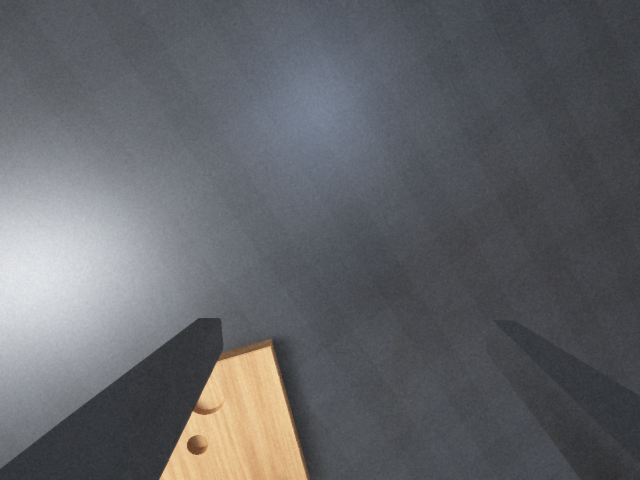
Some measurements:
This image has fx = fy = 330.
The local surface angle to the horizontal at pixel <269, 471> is 0 degrees.
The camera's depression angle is 81 degrees.
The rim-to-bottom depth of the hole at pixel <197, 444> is 0.6 centimetres.
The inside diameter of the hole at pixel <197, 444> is 1.1 centimetres.
